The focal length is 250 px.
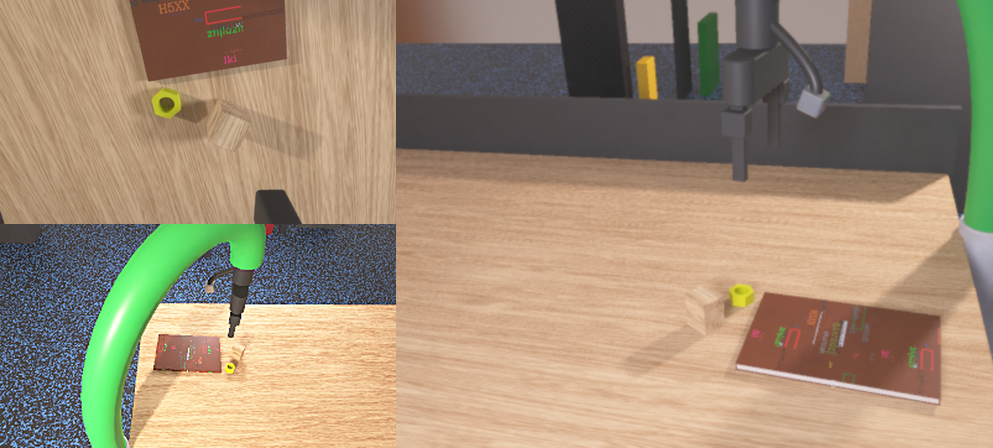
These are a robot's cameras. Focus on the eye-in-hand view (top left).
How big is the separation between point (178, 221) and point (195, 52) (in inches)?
10.23

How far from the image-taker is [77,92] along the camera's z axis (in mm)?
318

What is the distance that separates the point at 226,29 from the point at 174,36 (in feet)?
0.193

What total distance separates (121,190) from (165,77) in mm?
185

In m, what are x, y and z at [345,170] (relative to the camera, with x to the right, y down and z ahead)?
(0.208, 0.082, 0.364)

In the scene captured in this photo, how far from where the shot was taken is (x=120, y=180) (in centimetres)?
36.6

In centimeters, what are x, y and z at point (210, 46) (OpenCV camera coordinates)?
(1.4, -7.5, 29.0)

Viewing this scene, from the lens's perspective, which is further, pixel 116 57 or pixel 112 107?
pixel 112 107

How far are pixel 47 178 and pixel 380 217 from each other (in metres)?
0.499

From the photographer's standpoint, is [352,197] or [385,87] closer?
[385,87]

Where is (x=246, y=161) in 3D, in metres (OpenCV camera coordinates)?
(0.067, 0.069, 0.357)

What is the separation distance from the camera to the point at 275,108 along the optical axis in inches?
12.96

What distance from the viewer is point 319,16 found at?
0.947 feet

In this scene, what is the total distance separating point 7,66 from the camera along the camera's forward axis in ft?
0.999

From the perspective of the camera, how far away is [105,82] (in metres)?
0.313

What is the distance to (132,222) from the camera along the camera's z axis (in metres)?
0.395

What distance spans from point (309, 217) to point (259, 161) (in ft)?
0.423

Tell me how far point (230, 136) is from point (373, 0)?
219 mm

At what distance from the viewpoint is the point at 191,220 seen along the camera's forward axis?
0.394 m

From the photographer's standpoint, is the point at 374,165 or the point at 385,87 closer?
the point at 385,87

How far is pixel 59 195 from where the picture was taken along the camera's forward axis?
1.228ft
